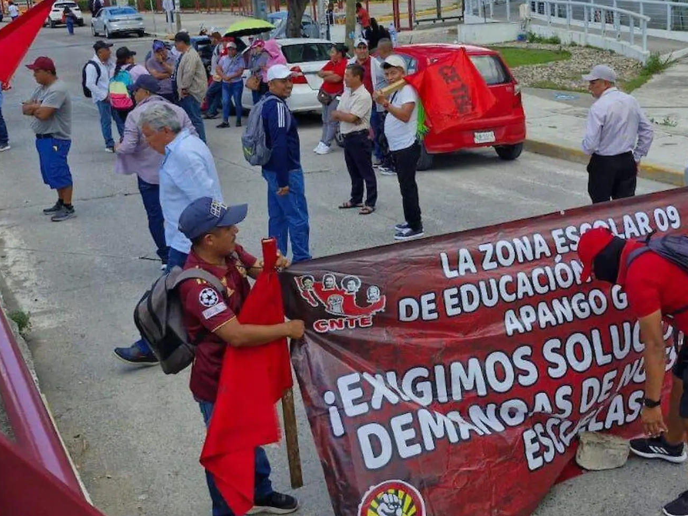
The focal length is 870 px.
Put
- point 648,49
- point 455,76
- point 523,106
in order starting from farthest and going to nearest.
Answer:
point 648,49
point 523,106
point 455,76

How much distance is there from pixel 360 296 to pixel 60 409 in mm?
2613

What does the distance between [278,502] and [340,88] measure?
932 centimetres

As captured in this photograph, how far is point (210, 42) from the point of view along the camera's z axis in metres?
20.2

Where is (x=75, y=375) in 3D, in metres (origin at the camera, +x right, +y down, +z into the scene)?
(-1.92, 0.84, 6.16)

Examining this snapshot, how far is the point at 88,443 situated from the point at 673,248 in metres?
3.45

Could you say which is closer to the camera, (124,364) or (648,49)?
(124,364)

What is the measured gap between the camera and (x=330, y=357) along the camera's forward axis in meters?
3.96

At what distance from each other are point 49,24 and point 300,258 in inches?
1983

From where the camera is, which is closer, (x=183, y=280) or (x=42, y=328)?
(x=183, y=280)

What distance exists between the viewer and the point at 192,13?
57311 millimetres

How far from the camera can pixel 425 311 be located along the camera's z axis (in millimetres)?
4167

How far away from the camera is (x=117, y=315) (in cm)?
728

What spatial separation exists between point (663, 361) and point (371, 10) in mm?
45485

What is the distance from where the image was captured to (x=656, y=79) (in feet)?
62.3

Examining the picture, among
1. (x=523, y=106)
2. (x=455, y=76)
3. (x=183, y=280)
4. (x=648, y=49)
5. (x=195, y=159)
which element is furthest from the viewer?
(x=648, y=49)

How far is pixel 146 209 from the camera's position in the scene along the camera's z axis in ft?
26.3

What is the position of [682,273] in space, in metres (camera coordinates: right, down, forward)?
(1.49, 0.07, 3.93)

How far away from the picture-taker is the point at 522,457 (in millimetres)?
4276

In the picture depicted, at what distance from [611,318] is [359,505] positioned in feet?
5.52

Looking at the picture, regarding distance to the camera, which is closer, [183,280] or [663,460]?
[183,280]

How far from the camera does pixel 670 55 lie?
22.0 m

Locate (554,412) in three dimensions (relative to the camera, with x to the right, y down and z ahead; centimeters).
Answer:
(105, 77, 441)
